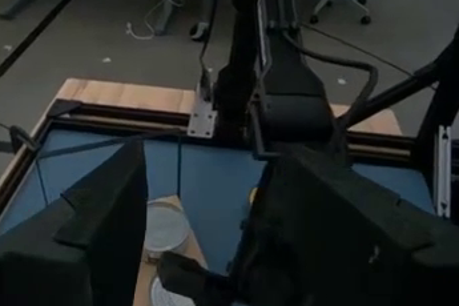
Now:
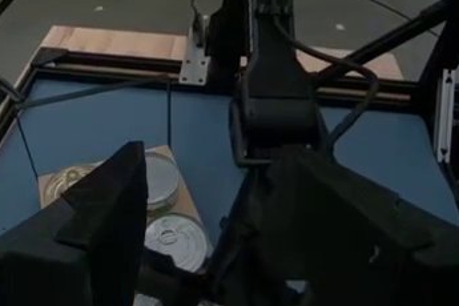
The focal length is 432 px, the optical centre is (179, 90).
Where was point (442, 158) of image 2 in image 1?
[442, 213]
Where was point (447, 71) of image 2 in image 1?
[443, 127]
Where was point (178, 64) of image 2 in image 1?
[187, 117]
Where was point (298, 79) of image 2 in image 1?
moved
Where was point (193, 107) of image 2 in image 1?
[202, 159]
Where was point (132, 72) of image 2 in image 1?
[143, 124]
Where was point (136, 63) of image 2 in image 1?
[147, 115]
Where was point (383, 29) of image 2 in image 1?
[384, 84]
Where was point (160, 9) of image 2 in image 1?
[166, 62]
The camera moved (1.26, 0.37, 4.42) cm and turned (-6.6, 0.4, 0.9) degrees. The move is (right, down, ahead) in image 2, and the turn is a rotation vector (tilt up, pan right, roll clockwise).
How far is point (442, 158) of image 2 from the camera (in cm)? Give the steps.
In image 1: (442, 213)
Lens distortion: small
Corrected for the turn = (442, 213) rotated by (6.6, -0.4, -0.9) degrees = (433, 156)
Parallax in x = 433 - 442 = -9 px, too small to triangulate
Depth by eye: about 69.1 cm
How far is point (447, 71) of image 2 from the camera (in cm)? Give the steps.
In image 1: (443, 127)
Lens distortion: small
Corrected for the turn = (443, 127) rotated by (6.6, -0.4, -0.9) degrees = (438, 73)
Parallax in x = 438 - 447 = -9 px, too small to triangulate
Depth by eye: about 70.9 cm
